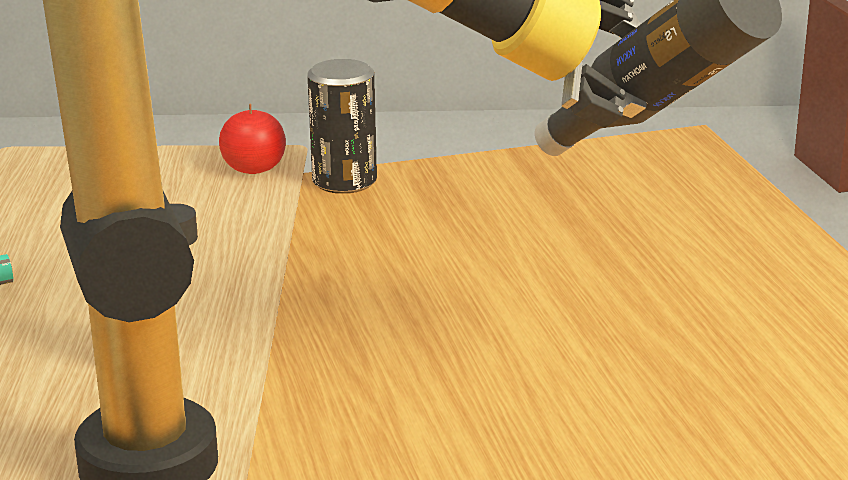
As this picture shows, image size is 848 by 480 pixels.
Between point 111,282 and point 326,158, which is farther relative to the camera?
point 326,158

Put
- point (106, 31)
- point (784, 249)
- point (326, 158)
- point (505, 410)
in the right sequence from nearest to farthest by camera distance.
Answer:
point (106, 31) → point (505, 410) → point (784, 249) → point (326, 158)

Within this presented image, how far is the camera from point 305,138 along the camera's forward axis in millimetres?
3884

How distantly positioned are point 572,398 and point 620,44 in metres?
0.29

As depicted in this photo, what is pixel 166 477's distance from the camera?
45.02 inches

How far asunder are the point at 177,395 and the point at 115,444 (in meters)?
0.06

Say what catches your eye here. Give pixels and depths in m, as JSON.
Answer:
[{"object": "bottle", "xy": [669, 59], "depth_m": 1.131}]

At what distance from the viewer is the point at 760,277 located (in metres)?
1.46

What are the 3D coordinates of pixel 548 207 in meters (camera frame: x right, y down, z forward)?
(0.122, -0.032, 1.590)

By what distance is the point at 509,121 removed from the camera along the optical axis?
3.97 meters

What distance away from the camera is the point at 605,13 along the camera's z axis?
3.877 ft

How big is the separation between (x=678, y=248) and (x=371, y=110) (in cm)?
33.2

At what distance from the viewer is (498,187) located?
64.31 inches

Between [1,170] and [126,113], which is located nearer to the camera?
[126,113]

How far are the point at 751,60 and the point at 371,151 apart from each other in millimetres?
2542

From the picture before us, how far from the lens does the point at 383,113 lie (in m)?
4.02

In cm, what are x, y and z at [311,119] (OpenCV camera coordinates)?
(-11.1, -11.9, 160.4)

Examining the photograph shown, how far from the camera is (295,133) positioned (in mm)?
3912
